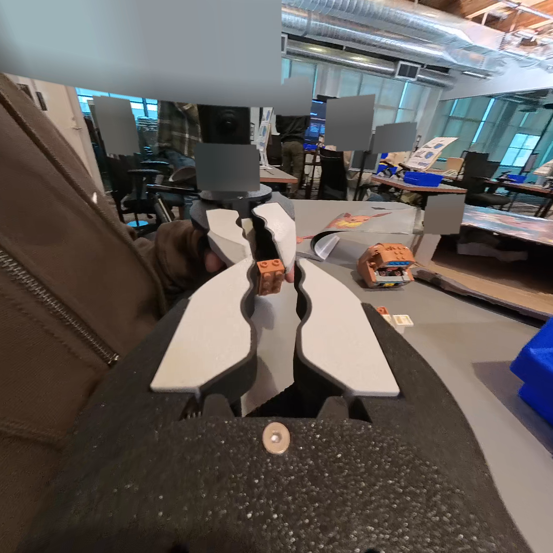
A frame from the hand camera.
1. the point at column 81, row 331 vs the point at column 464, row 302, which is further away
the point at column 464, row 302
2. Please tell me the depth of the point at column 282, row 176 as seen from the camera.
about 194.2 centimetres
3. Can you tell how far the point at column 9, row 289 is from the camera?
about 11.4 centimetres
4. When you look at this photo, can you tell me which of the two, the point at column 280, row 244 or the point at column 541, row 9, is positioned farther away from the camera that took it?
the point at column 541, row 9
